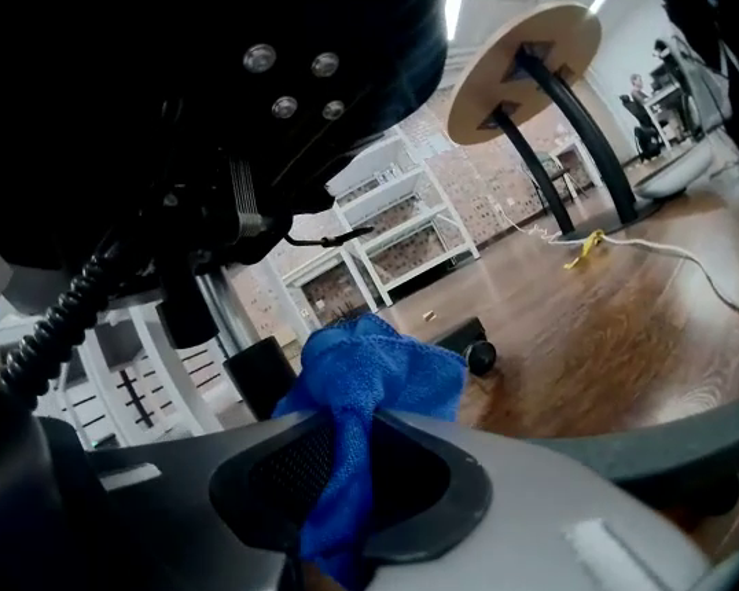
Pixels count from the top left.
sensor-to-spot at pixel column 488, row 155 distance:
241 cm
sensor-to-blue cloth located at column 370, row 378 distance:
10 cm
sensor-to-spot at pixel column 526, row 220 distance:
241 cm
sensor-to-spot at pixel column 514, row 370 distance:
30 cm
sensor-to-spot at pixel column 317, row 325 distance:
249 cm
